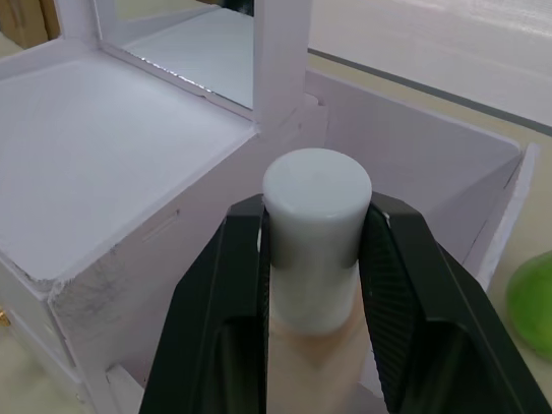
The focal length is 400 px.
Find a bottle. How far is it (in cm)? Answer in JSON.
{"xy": [316, 231], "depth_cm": 8.2}
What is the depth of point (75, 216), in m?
0.15
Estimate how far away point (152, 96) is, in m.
0.23
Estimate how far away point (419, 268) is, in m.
0.07
